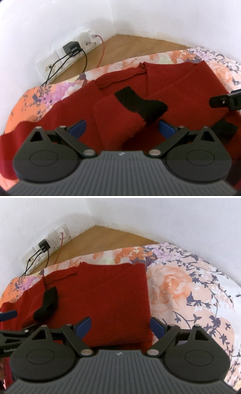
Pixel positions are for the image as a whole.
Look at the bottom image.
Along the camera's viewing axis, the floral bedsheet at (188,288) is 19.7 centimetres out.
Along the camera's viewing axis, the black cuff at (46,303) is 21.0 centimetres out.
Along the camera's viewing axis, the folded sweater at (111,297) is 20.2 centimetres out.
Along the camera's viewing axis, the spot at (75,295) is 23.3 centimetres out.
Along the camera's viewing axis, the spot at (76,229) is 47.2 centimetres out.
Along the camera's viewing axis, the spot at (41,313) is 18.3 centimetres out.
